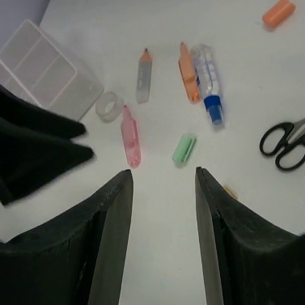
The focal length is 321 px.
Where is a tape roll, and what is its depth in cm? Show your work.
Pixel: (108, 105)
Endpoints: (99, 116), (119, 96)
Apparent size = sqrt((119 - 99)**2 + (116 - 96)**2) = 28 px
Actual size ~ 5.1 cm
Depth = focal length * actual size / apparent size = 321 * 5.1 / 28 = 58.5 cm
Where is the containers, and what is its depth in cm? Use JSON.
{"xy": [44, 71], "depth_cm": 61.8}
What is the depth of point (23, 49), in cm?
61.8
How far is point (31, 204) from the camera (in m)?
0.620
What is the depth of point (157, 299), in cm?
40.8
